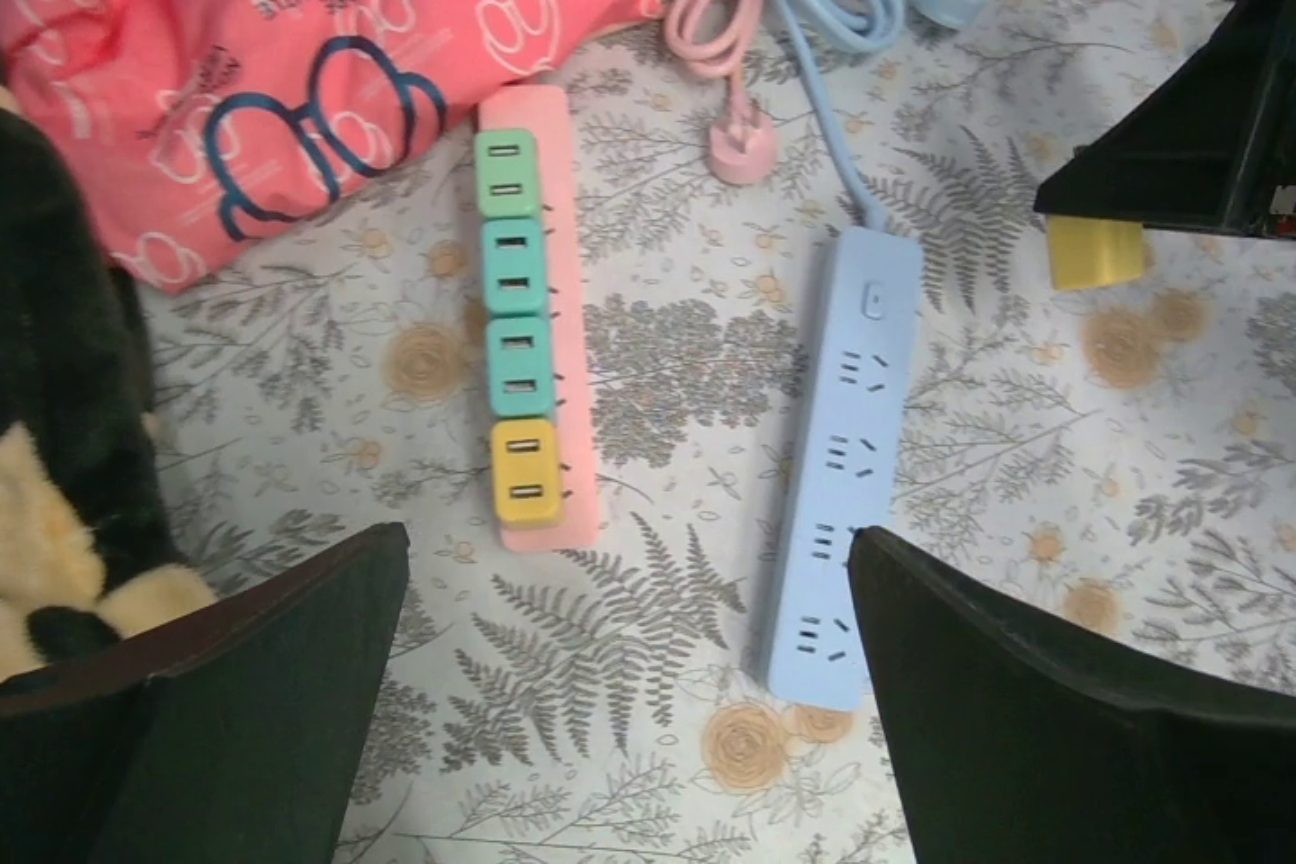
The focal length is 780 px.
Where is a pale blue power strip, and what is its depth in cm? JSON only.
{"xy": [868, 314], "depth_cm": 37.2}
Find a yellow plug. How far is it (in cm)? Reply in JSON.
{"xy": [522, 440], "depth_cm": 30.3}
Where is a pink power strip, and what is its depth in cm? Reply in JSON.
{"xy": [528, 107], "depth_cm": 37.9}
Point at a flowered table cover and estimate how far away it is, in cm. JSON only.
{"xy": [1154, 445], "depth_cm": 40.5}
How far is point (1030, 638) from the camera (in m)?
0.09
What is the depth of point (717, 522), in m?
0.38
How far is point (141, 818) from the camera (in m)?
0.07
